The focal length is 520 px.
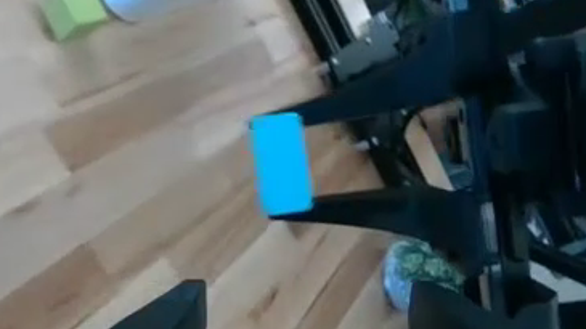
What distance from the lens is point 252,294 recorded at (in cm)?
46.0

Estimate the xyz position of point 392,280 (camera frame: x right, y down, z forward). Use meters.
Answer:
(0.116, 0.136, 0.606)

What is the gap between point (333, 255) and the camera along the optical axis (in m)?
0.57

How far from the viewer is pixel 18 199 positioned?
331 millimetres

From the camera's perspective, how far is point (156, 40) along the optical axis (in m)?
0.47

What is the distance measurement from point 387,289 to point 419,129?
0.927ft

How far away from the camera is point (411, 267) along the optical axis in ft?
1.83

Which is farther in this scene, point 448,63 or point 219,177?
point 219,177

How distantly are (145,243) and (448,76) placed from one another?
0.929 ft

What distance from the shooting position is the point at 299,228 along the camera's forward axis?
0.54 m

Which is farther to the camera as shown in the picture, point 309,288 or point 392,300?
point 392,300

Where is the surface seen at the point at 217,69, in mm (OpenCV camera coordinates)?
(-74, -91, 515)

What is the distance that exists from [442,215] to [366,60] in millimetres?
522

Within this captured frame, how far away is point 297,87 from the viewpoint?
23.98 inches

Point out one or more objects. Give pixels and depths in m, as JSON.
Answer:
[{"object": "bar", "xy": [281, 164], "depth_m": 0.159}]

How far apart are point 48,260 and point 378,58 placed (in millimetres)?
500

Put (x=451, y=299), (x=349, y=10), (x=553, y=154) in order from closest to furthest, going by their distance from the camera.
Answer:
(x=451, y=299) → (x=553, y=154) → (x=349, y=10)

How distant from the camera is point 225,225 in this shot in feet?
1.52
